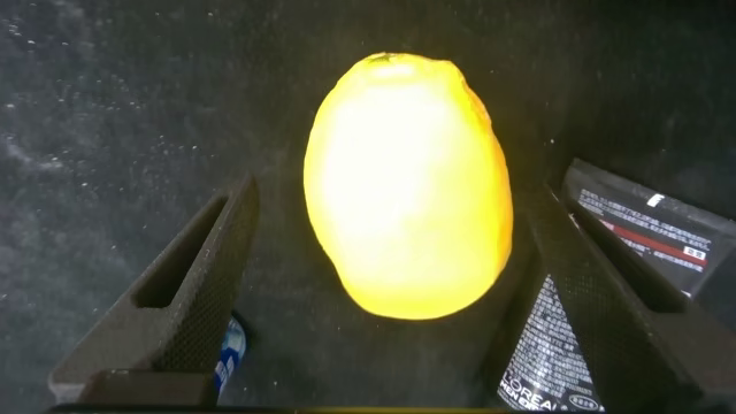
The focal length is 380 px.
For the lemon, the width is 5cm.
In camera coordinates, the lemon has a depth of 9cm.
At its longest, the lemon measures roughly 7cm.
